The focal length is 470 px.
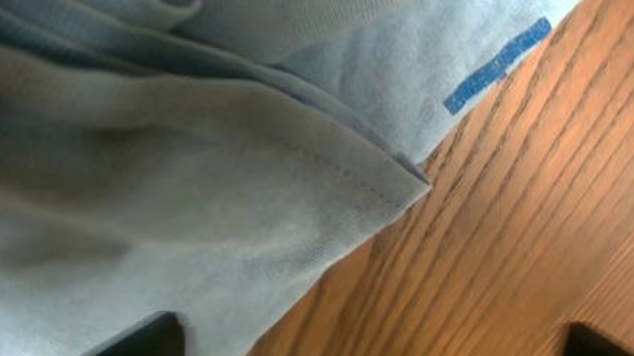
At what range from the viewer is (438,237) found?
0.492 ft

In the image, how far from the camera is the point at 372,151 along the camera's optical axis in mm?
119

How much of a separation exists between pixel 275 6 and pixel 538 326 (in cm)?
16.8

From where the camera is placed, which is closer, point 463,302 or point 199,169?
point 199,169

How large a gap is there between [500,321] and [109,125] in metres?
0.155

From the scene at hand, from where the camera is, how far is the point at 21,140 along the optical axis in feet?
0.330

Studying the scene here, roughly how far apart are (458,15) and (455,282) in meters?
0.097

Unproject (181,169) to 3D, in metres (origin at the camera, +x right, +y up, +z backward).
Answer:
(-0.031, 0.002, -0.112)

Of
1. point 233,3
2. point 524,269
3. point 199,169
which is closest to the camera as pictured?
point 233,3

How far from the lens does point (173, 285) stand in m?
0.135

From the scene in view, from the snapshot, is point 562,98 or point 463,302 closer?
point 562,98

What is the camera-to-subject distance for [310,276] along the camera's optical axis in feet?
0.461

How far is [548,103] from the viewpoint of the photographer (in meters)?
0.130

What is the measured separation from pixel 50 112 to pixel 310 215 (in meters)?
0.062

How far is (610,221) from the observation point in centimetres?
16.2

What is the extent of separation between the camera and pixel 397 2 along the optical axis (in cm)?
9.5

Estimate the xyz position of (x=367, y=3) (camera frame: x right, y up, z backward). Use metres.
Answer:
(0.010, 0.035, -0.093)

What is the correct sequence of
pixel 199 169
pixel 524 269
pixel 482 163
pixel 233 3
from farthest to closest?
pixel 524 269 > pixel 482 163 > pixel 199 169 > pixel 233 3

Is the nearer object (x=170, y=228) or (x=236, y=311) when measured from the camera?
(x=170, y=228)

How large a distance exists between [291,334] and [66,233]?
0.078 meters

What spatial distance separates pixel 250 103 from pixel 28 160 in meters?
0.046

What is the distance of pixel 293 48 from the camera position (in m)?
0.099

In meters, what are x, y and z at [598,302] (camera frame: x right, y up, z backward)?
(0.119, -0.053, -0.187)
